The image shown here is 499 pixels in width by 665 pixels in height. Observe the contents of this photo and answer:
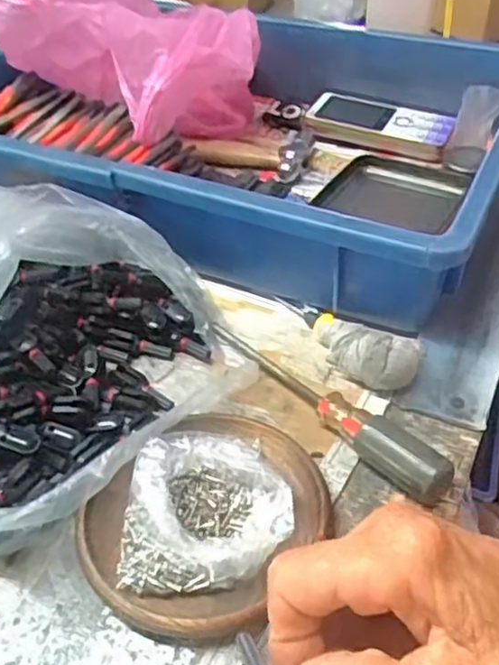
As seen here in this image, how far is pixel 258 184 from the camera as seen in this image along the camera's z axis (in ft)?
1.75

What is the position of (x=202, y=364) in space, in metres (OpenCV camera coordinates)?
(-0.028, 0.020, 0.401)

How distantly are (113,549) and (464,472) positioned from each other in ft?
0.59

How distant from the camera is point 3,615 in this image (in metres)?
0.29

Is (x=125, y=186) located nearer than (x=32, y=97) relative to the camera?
Yes

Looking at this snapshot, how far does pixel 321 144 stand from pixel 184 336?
25.9 cm

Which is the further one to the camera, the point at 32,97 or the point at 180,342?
the point at 32,97

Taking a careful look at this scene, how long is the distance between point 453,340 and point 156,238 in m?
0.18

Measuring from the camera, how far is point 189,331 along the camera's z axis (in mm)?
407

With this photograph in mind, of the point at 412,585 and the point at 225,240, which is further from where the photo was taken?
the point at 225,240

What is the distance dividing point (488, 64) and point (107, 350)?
376mm

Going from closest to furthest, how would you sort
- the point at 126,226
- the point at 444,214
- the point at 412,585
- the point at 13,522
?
1. the point at 412,585
2. the point at 13,522
3. the point at 126,226
4. the point at 444,214

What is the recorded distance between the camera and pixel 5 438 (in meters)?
0.33

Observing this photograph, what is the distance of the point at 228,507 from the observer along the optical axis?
31.5 cm

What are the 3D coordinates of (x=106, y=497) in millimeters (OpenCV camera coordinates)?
(-69, 80, 319)

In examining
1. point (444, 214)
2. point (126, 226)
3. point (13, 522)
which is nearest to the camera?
point (13, 522)

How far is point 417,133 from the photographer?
56.1 cm

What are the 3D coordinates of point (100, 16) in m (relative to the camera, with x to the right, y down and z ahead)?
(-0.097, -0.206, 0.461)

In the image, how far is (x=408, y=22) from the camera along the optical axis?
66.8 cm

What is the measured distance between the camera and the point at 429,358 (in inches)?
15.39

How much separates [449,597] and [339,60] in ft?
1.71

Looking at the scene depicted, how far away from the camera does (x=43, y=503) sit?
29.8 cm

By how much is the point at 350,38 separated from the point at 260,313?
11.36 inches
